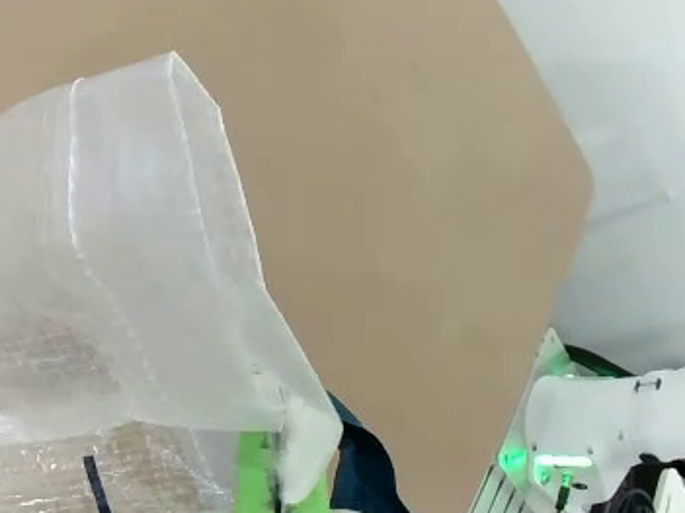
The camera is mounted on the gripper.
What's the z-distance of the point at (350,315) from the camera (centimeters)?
Approximately 50.1 centimeters.
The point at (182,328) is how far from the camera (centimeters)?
I'd say 14.5 centimeters.
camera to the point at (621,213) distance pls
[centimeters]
About 134.4 centimeters.
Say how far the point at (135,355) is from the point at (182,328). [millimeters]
That's roughly 16 millimeters.
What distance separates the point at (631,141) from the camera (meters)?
Maybe 1.257 meters.
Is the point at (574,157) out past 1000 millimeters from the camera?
No.
